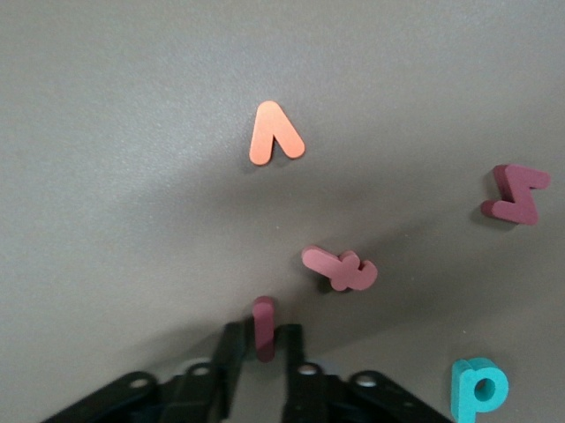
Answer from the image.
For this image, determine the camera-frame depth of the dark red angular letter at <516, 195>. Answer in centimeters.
14.8 cm.
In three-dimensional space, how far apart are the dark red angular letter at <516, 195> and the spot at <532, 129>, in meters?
0.031 m.
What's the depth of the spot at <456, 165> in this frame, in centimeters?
15.1 cm.
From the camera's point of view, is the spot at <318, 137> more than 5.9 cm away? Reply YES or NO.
YES.
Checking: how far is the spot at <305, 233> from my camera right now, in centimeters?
15.1 cm.
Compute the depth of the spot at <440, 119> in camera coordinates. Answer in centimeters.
14.8 cm.
